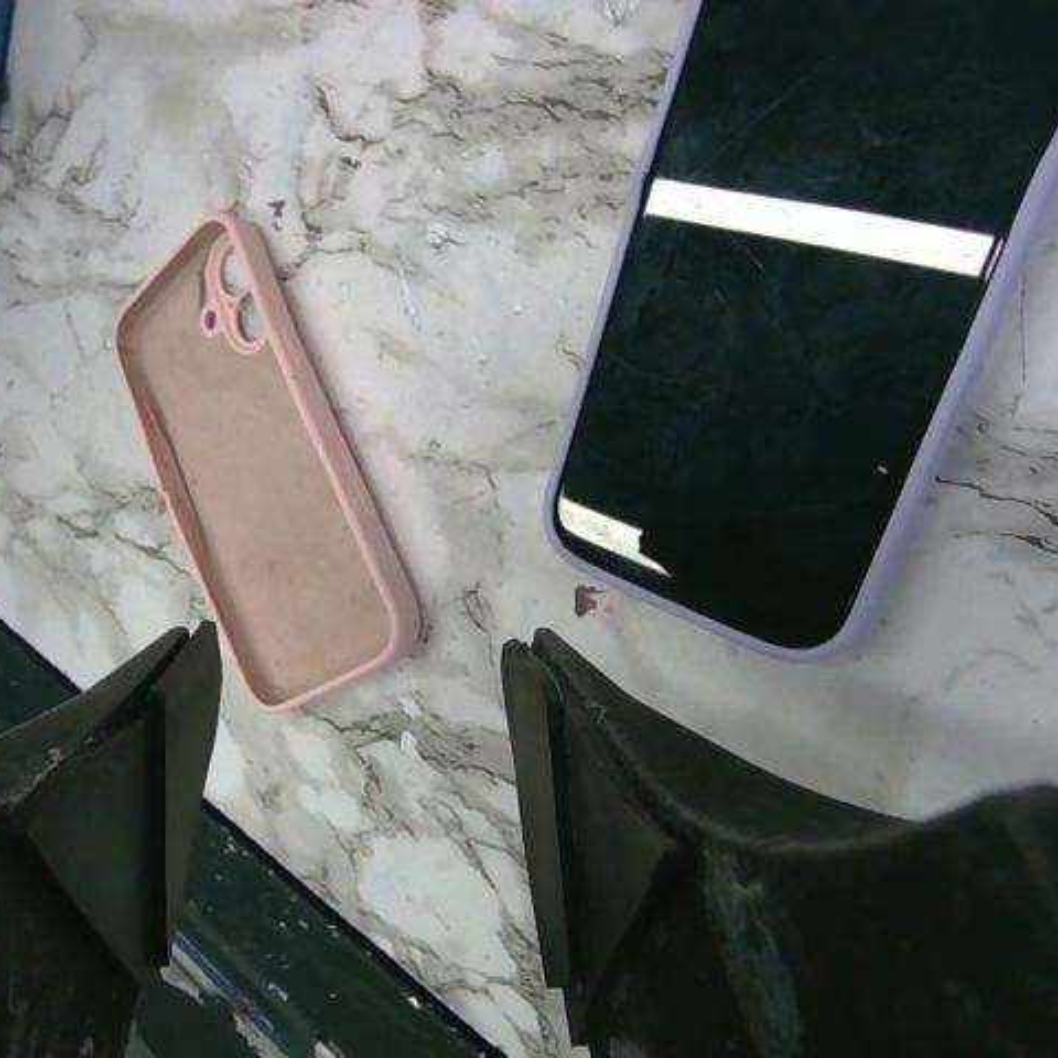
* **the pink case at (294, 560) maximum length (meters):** 0.15
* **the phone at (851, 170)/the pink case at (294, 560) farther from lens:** pink case
